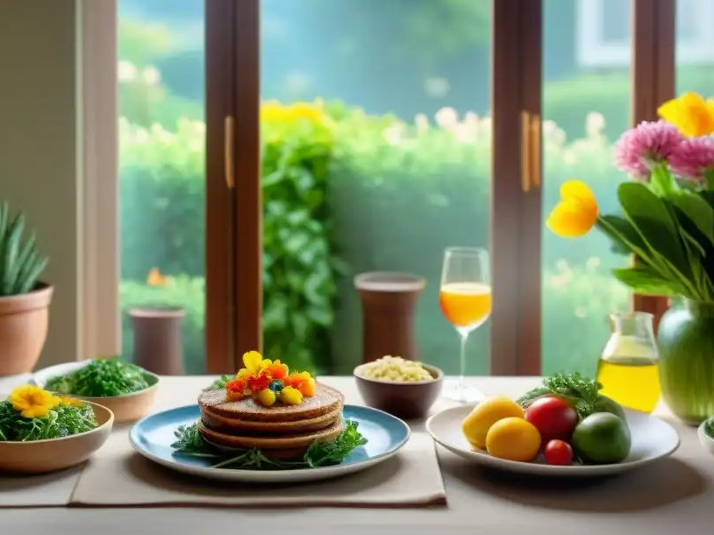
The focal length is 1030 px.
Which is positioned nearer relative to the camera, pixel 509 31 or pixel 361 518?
pixel 361 518

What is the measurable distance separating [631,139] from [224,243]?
1597 mm

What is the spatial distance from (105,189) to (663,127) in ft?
5.95

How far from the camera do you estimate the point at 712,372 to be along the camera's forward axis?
161 cm

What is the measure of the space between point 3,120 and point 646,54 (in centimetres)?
183

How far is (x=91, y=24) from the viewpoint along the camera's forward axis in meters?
2.93

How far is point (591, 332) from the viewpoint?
124 inches

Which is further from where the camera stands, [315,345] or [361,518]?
[315,345]

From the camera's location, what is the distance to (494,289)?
10.0ft

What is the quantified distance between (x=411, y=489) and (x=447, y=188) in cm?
192

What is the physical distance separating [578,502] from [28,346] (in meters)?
1.23

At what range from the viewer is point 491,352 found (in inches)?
122

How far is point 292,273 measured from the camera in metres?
3.10

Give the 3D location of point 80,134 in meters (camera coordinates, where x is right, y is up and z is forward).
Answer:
(-0.78, 0.37, 2.88)

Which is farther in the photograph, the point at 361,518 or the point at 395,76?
the point at 395,76

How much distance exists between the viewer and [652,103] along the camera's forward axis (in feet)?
9.93

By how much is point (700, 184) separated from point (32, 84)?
1.90m

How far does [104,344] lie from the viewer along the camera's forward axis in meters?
3.01

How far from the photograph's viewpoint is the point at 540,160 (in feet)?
9.90

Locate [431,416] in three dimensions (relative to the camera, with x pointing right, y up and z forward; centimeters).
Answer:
(12, -25, 170)

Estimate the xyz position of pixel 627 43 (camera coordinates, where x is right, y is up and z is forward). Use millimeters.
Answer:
(788, 653, 3041)
